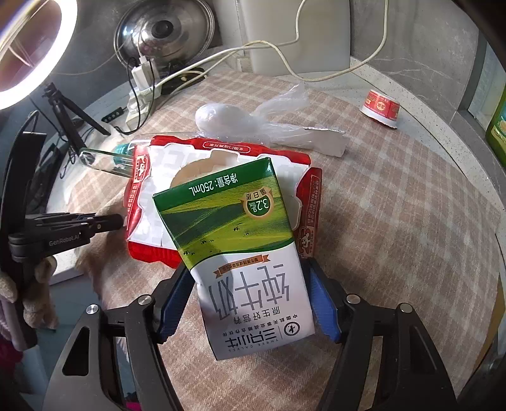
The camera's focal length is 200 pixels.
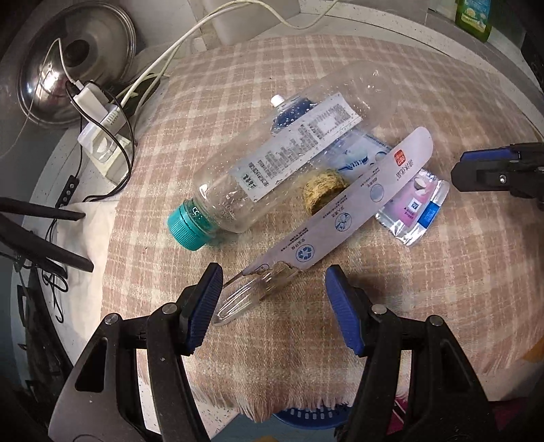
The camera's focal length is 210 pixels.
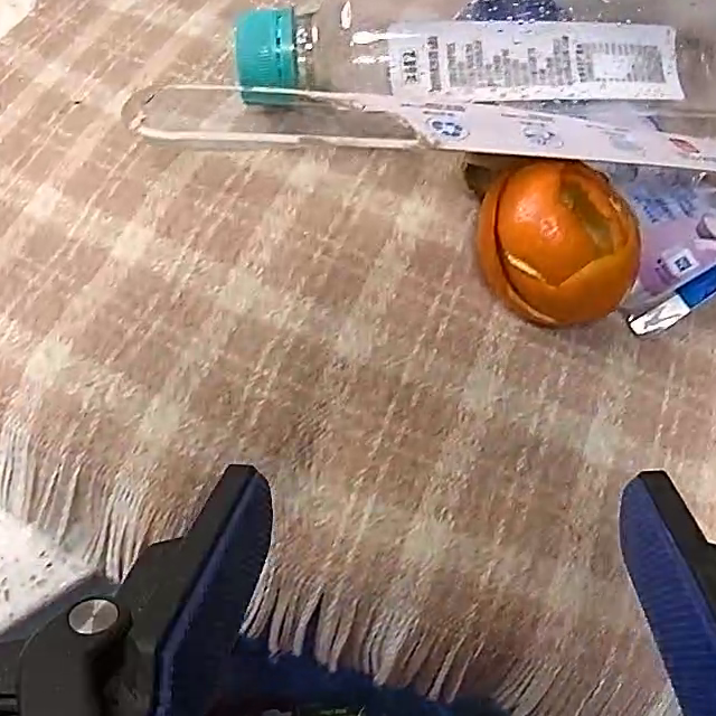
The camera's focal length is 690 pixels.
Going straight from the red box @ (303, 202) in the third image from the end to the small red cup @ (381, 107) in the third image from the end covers 236 mm.
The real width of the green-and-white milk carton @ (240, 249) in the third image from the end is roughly 55 mm.
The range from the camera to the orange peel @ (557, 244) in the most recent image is 185 mm.
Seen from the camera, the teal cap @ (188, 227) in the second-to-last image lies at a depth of 123 mm.
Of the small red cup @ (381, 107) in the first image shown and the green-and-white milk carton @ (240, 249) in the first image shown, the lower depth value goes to the green-and-white milk carton.
